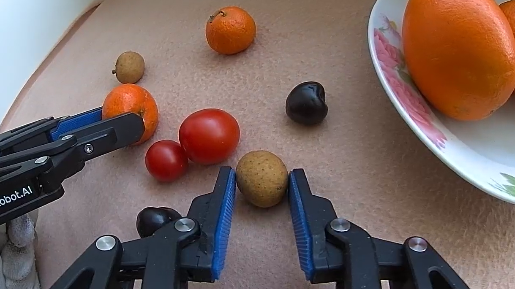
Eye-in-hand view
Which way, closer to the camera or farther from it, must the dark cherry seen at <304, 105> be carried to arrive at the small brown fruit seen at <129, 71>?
farther
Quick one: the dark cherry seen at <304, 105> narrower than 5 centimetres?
Yes
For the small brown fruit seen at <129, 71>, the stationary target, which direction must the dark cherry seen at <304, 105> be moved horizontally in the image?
left
